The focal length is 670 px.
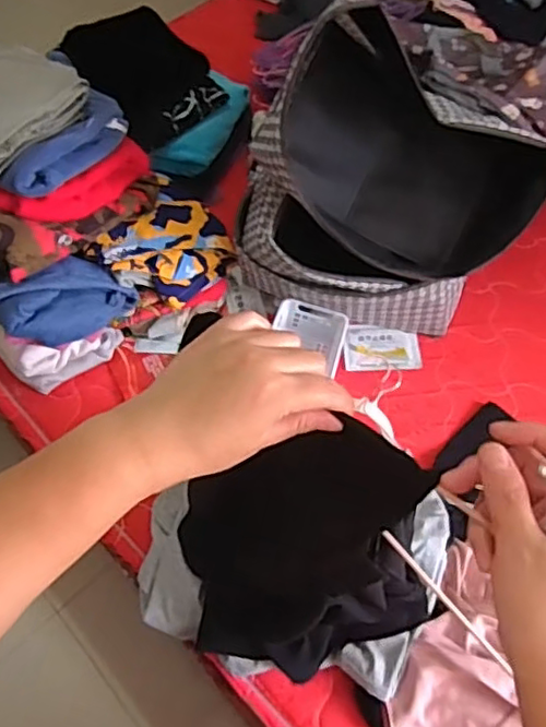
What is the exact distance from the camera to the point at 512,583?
36.4 cm

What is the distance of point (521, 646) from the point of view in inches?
14.24

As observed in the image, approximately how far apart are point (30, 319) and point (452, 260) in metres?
0.716

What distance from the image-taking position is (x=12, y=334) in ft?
3.557

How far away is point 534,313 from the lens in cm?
127.8

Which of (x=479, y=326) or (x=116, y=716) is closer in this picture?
(x=479, y=326)

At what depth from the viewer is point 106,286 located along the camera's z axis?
1.148 meters

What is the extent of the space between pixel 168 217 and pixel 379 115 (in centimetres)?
40.9

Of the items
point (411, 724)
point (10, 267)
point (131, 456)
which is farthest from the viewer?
point (10, 267)

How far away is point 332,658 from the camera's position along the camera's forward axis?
95.4cm

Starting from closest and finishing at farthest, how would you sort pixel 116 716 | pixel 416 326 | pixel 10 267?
pixel 10 267 < pixel 416 326 < pixel 116 716

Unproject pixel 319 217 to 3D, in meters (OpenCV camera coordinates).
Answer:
(0.067, -0.216, 0.986)

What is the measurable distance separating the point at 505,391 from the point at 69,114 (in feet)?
2.881

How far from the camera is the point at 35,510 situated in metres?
0.372

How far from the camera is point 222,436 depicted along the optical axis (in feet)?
1.267

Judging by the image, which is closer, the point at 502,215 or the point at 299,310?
the point at 502,215

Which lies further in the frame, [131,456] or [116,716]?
[116,716]

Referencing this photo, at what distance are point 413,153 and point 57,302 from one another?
0.651 m

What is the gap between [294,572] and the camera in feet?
3.038

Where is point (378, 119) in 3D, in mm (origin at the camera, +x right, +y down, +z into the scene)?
(174, -408, 1110)

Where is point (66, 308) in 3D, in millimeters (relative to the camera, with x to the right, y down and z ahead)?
(-353, -95, 1121)

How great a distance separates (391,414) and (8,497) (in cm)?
86.9

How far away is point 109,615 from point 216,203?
0.901m
